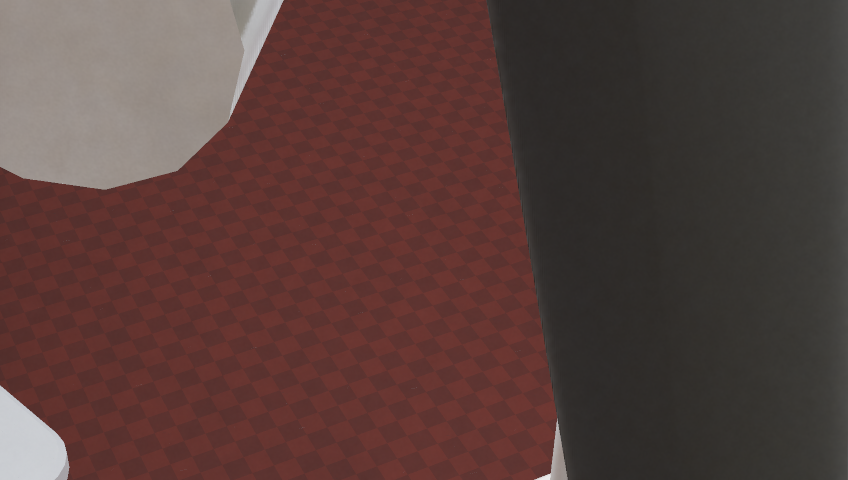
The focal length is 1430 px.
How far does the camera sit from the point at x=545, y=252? 28 centimetres
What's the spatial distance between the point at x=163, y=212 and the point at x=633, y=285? 196 centimetres
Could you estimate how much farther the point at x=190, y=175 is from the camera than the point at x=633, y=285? 198 centimetres
